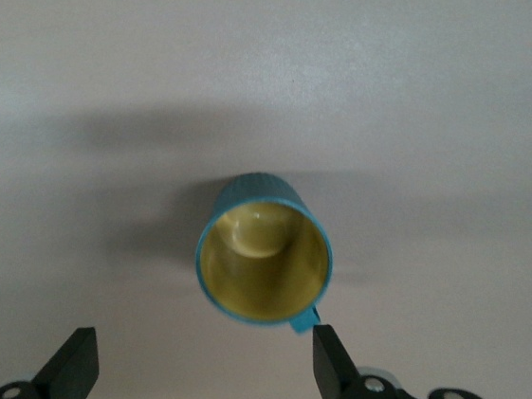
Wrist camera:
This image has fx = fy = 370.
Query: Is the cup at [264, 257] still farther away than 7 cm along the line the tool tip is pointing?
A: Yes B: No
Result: A
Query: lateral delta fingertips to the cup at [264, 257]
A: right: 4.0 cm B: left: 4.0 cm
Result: A
